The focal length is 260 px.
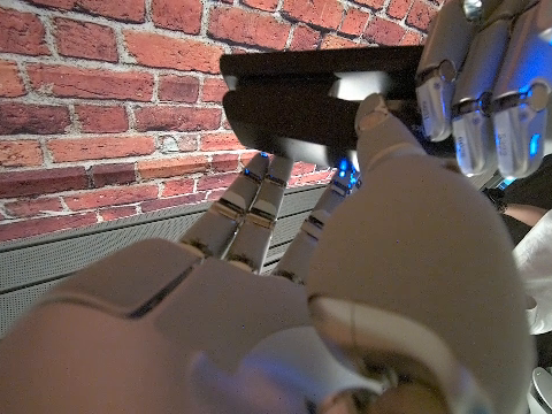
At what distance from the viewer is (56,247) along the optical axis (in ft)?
4.451

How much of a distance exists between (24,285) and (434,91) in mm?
1649

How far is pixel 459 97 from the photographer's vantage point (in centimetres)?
10.2

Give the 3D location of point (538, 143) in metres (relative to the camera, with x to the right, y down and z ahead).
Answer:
(0.096, -0.022, 0.083)

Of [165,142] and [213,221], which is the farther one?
[165,142]

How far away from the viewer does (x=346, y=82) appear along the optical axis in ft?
0.488

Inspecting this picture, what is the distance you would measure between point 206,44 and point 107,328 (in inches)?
23.95

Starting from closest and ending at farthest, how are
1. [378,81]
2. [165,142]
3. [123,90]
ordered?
[378,81]
[123,90]
[165,142]

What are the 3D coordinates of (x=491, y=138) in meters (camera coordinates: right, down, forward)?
(0.088, -0.026, 0.096)

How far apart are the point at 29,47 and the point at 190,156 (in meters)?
0.336

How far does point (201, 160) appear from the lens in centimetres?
76.3

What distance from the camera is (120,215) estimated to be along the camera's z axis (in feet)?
2.495

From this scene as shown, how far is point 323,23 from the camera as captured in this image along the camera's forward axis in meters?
0.641

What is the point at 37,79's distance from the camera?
48.3 centimetres

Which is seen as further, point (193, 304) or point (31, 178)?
point (31, 178)

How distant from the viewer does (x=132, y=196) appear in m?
0.724

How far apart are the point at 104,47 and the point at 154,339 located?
58.1 centimetres

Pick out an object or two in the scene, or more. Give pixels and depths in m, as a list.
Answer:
- dark bar [300,98]: 0.146 m
